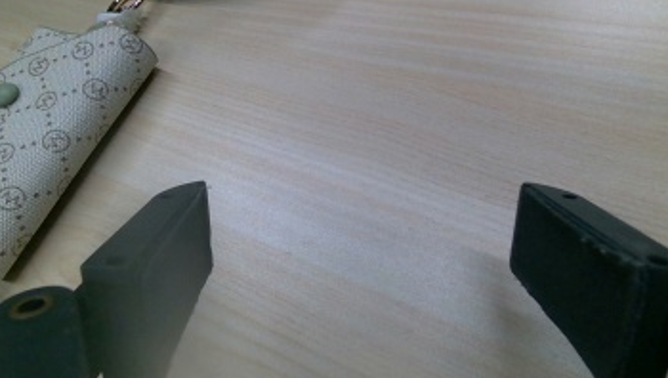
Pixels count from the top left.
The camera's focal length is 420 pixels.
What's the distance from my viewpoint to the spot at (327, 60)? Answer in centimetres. around 16.6 cm
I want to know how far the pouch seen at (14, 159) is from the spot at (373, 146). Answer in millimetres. around 128 mm
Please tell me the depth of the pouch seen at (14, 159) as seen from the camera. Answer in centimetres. around 14.3 cm
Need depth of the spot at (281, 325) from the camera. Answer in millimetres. around 127 mm
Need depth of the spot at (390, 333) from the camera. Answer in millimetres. around 121 mm
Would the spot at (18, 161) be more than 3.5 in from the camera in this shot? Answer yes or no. yes
